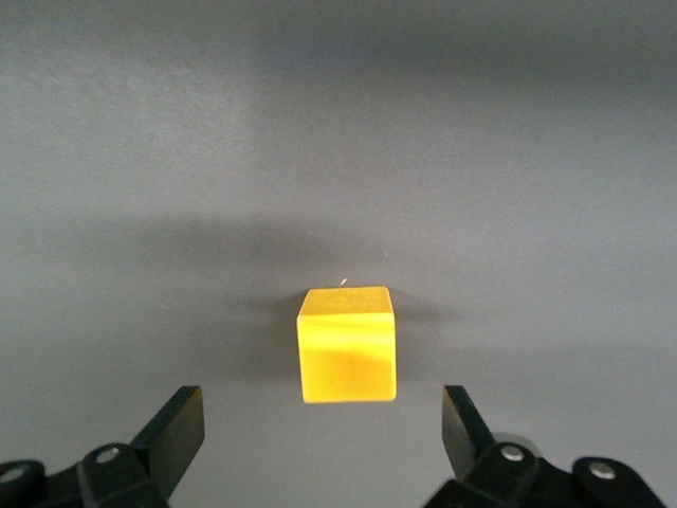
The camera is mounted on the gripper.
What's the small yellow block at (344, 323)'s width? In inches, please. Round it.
Approx. 2 inches.
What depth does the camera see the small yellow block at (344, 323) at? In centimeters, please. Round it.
Approx. 21 centimeters.
